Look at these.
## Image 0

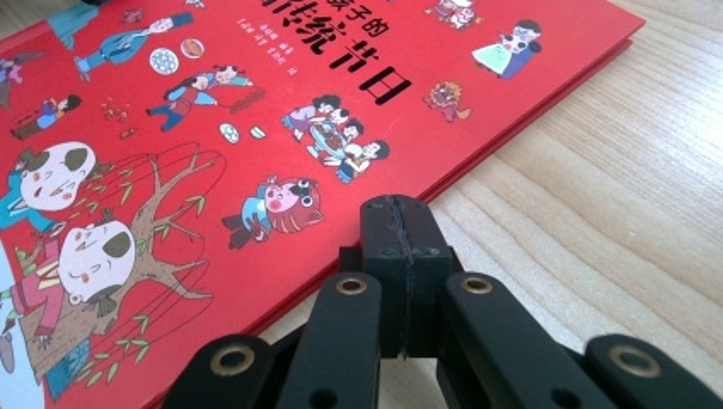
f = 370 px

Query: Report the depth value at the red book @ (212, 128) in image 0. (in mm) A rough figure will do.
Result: 115 millimeters
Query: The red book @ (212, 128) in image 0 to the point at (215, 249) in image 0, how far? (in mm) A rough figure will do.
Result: 43 millimeters
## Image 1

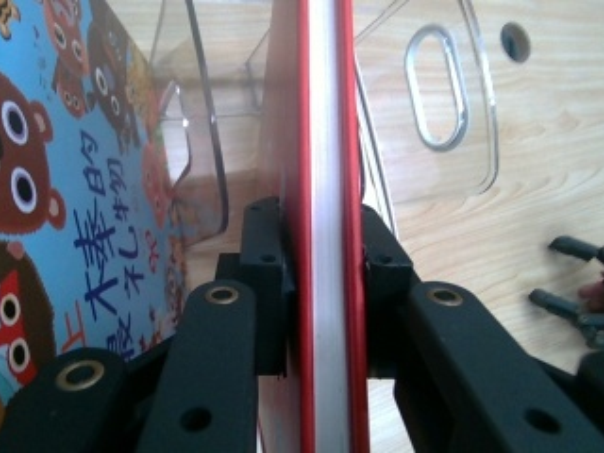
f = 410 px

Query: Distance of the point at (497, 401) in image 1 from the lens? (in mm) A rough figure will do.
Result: 54 millimeters
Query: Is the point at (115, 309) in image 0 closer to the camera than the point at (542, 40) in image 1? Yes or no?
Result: yes
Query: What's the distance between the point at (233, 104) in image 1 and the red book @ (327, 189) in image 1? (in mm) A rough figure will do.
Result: 272 millimeters
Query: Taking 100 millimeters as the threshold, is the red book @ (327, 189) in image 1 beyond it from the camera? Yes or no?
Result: no
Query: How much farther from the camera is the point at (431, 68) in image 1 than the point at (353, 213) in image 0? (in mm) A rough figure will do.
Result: 345 millimeters
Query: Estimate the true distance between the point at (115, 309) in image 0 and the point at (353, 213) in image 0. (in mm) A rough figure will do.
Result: 61 millimeters
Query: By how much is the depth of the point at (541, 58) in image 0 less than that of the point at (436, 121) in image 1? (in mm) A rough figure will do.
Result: 306 millimeters
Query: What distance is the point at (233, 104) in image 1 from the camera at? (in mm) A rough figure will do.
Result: 332 millimeters
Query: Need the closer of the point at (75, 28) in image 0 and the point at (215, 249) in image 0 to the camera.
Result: the point at (215, 249) in image 0
